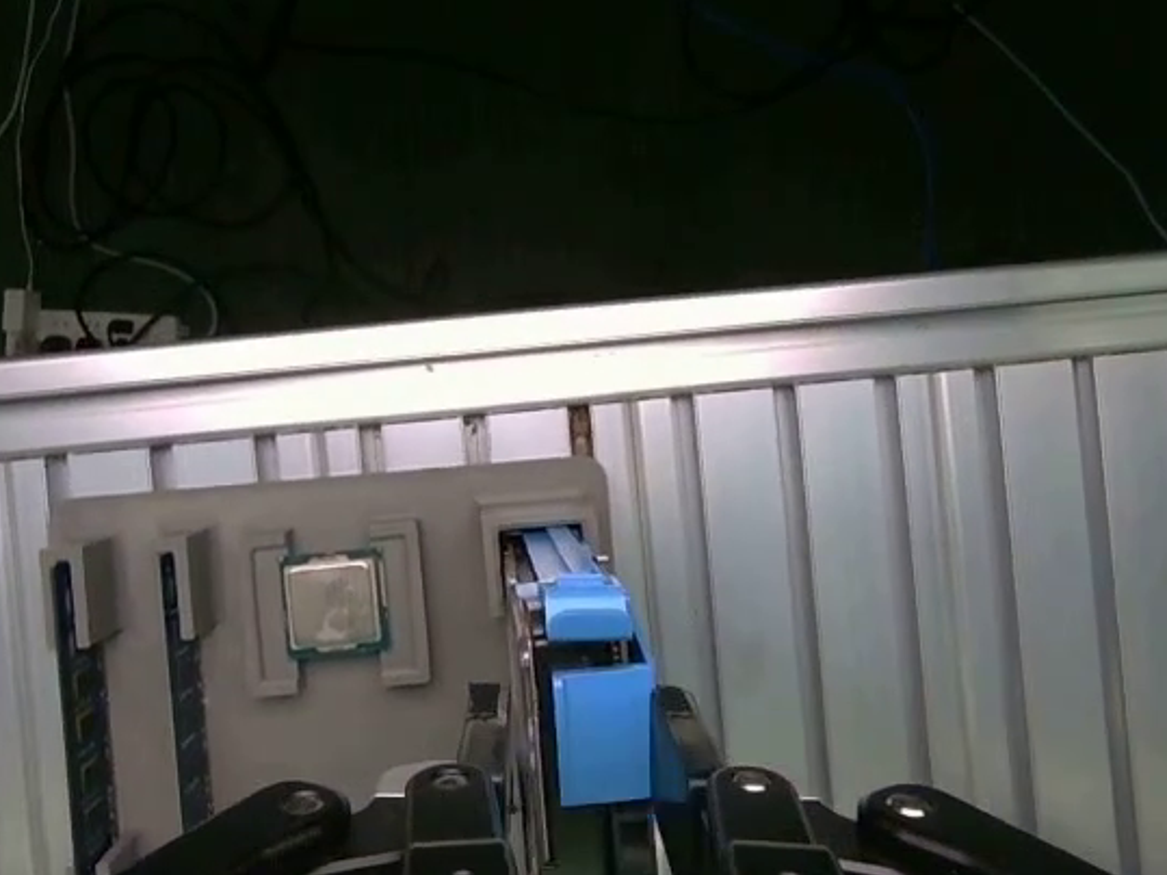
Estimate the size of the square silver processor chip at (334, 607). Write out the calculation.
Real span ≈ 3.5 cm
Edges: (330, 555), (338, 652)
Span in the image = √((338 - 330)² + (652 - 555)²) = 97 px
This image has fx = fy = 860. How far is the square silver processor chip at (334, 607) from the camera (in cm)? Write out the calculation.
Distance = focal length × real span / span in the image = 860 × 3.5 / 97 = 31.0 cm
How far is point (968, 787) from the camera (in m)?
0.331
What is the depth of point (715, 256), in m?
1.170
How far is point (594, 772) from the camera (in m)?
0.162
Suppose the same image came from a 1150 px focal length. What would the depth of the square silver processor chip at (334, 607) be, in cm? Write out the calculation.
Distance = focal length × real span / span in the image = 1150 × 3.5 / 97 = 41.5 cm
